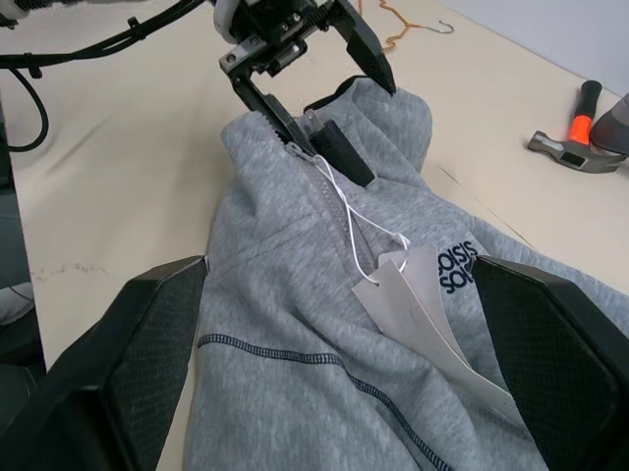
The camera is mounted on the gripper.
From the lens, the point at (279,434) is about 19.3 centimetres away.
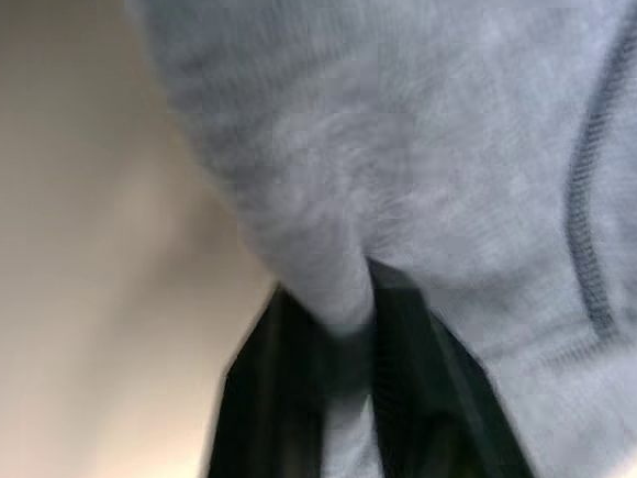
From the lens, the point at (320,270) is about 6.5 centimetres away.
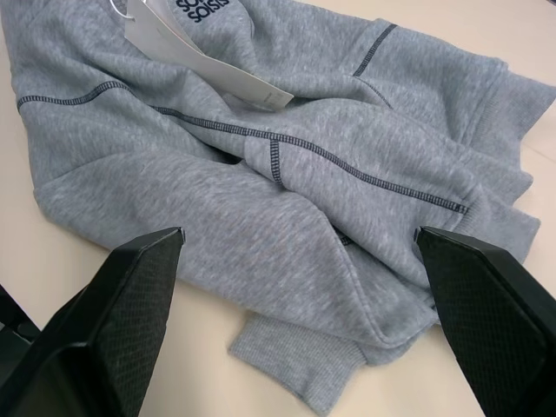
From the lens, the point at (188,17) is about 27.2 centimetres away.
